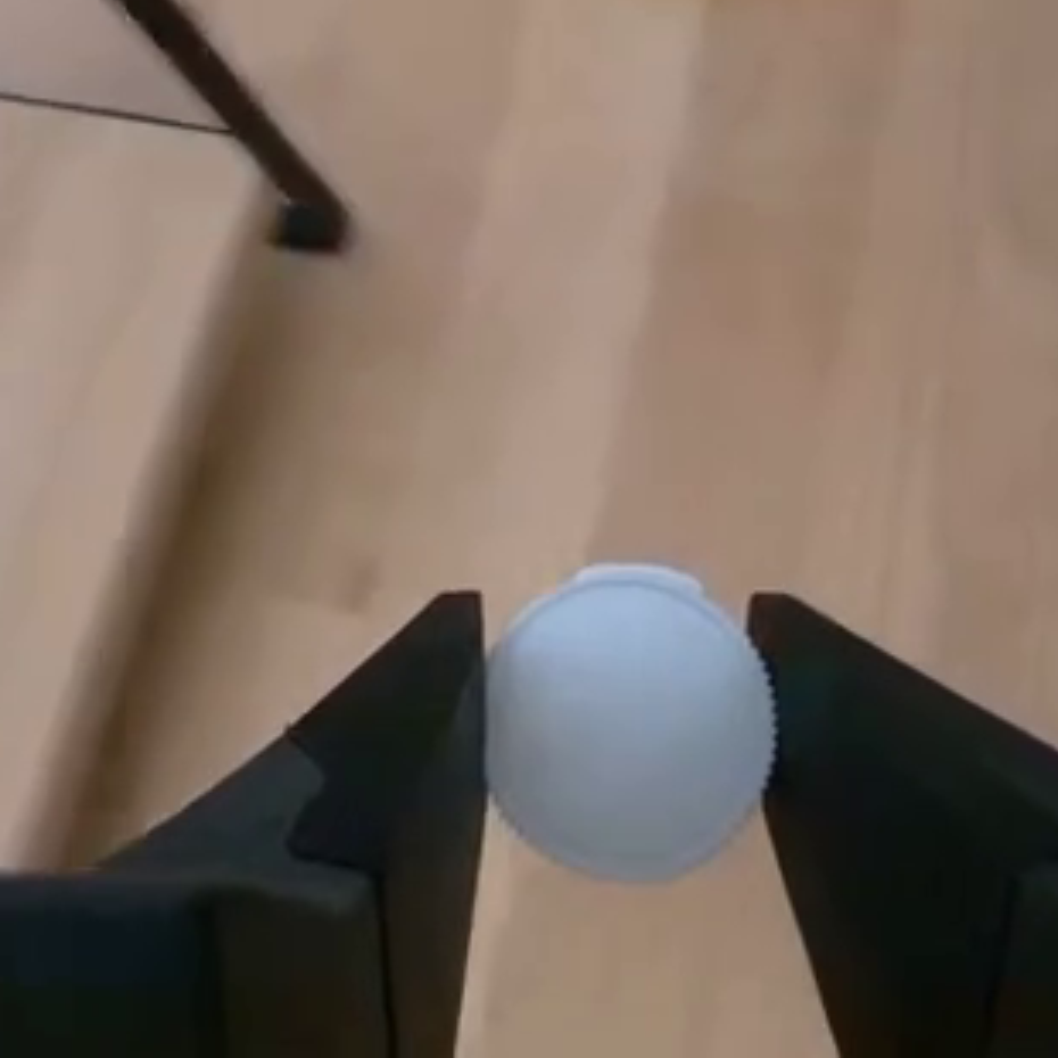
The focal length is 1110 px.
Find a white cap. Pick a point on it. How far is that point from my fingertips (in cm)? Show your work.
Where the fingertips would meet: pixel (620, 649), depth: about 11.0 cm
White cap: pixel (626, 677), depth: about 9.3 cm
Ahead = object depth - fingertip depth = 9.3 - 11.0 = -1.7 cm
Right of the fingertips: about -0.1 cm
Down from the fingertips: about 0.0 cm
Distance = sqrt(ahead^2 + right^2 + down^2) = sqrt((-1.7)^2 + (-0.1)^2 + 0.0^2) = 1.7 cm
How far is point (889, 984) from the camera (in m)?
0.07
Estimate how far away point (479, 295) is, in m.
0.27
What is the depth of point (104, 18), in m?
0.32
